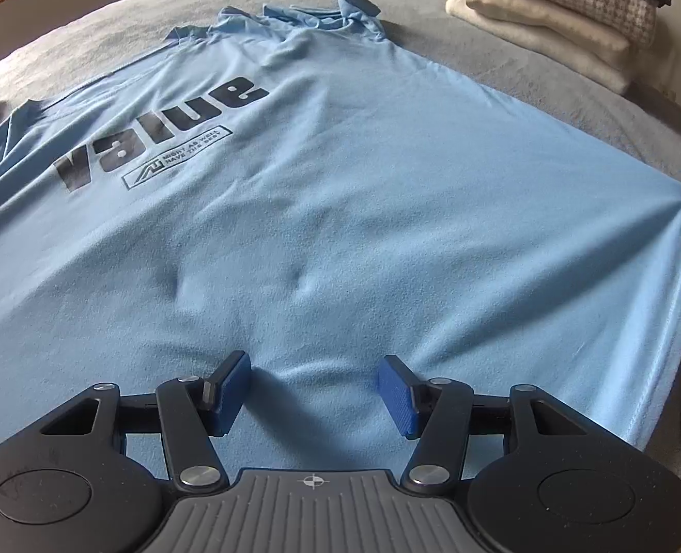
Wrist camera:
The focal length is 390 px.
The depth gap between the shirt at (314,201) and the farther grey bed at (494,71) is 5.1 in.
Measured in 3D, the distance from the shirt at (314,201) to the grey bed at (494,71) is 10.8 in.
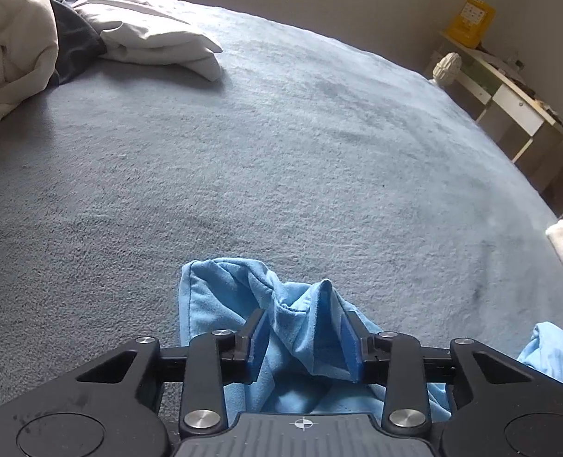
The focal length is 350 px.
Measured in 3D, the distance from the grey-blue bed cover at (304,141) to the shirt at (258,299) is 9.7 in.
